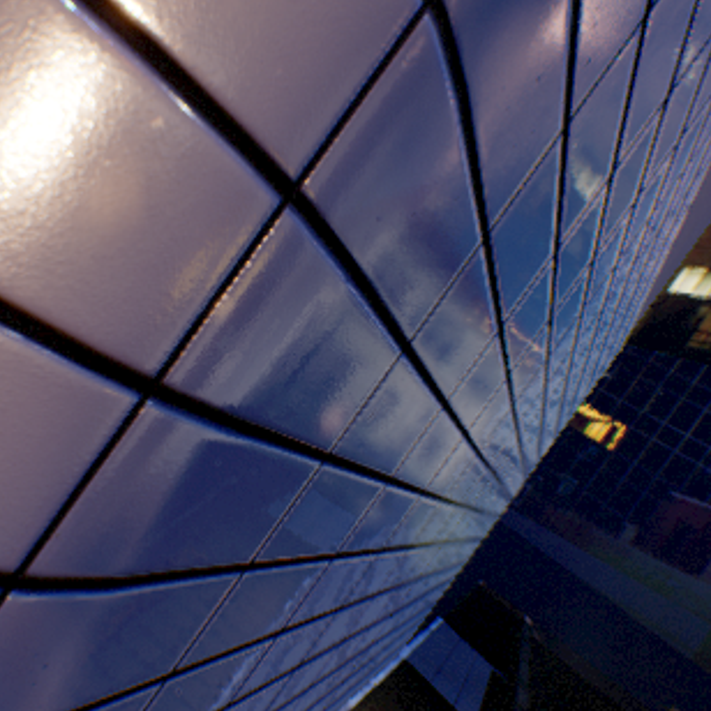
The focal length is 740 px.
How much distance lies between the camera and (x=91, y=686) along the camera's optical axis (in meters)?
1.16

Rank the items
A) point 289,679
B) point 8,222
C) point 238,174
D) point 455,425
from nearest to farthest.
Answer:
point 8,222
point 238,174
point 455,425
point 289,679

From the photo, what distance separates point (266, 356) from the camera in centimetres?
100

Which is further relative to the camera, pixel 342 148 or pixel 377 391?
pixel 377 391

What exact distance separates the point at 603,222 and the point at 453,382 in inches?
37.4

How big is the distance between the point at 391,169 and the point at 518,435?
13.0ft

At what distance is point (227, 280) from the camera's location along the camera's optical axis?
843 millimetres

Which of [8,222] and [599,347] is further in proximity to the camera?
[599,347]

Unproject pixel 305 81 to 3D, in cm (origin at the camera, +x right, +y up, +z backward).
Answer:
(-6, 29, -79)

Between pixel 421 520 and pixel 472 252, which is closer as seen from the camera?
pixel 472 252

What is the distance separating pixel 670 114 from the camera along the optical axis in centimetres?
251

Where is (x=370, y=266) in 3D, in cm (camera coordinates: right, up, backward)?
(2, 13, -112)

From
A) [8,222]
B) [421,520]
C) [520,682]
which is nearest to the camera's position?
[8,222]

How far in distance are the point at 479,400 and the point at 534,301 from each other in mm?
440

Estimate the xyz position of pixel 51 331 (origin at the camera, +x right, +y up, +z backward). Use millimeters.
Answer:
(-306, 24, -709)

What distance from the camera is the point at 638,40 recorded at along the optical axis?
5.41 ft

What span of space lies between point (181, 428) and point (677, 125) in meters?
2.46

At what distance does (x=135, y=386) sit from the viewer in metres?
0.82

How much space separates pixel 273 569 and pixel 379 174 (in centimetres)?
104

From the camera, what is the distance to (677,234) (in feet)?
20.0

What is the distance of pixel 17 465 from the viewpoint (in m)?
0.74

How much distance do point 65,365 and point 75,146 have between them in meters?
0.22

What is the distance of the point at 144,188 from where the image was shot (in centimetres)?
71
